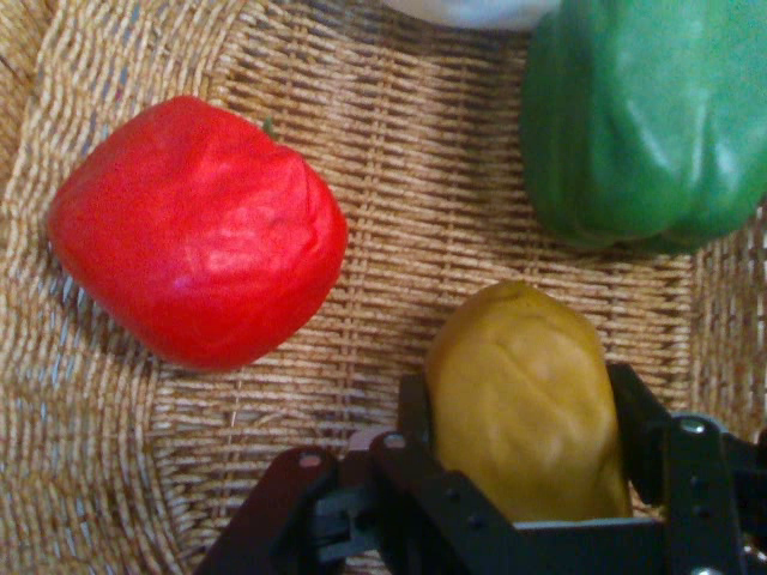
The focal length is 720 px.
1. Between the green pepper at pixel (x=647, y=114) and the yellow pepper at pixel (x=527, y=403), which is at greater depth?
The green pepper.
2. teleop here, will the red pepper at pixel (x=198, y=234) fit between the pads at 10cm open? Yes or no?
Yes.
3. what depth is the red pepper at pixel (x=198, y=234) at
About 18.1cm.
